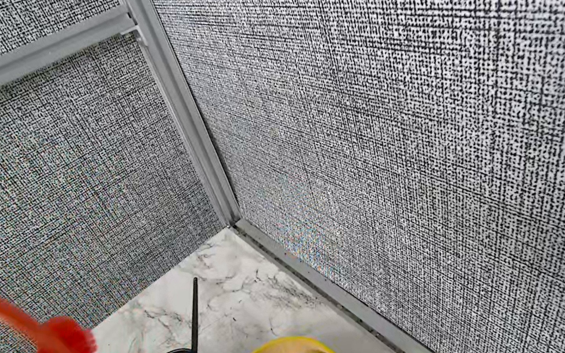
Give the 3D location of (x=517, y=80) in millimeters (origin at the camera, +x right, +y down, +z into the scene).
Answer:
(147, -55, 238)

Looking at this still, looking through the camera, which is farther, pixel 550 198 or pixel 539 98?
pixel 550 198

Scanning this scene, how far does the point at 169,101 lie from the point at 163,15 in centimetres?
13.7

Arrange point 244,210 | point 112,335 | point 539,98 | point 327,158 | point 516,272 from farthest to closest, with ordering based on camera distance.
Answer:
point 244,210, point 112,335, point 327,158, point 516,272, point 539,98

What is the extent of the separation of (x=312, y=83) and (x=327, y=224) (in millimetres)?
201

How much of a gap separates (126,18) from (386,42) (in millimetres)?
477

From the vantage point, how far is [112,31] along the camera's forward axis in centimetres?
63.4

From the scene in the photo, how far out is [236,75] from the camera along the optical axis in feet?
1.816

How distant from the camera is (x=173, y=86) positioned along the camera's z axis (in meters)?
0.707

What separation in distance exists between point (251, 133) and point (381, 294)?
0.966ft

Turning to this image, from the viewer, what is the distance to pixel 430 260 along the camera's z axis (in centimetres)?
39.6

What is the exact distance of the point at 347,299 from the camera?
59.0 centimetres

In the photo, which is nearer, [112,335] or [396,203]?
[396,203]

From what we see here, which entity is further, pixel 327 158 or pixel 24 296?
pixel 24 296

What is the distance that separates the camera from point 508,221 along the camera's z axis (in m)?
0.291

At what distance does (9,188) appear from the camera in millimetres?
628

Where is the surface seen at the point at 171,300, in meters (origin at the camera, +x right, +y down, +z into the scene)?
(-0.197, 0.210, 0.702)

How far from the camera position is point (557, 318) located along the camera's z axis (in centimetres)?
29.8

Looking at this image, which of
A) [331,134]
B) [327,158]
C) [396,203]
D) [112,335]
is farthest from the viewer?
[112,335]

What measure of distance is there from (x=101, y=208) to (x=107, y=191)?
0.030 m

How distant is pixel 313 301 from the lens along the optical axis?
0.609m

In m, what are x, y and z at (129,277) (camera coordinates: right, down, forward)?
(-0.299, 0.190, 0.783)

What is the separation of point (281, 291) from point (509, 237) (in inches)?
16.33
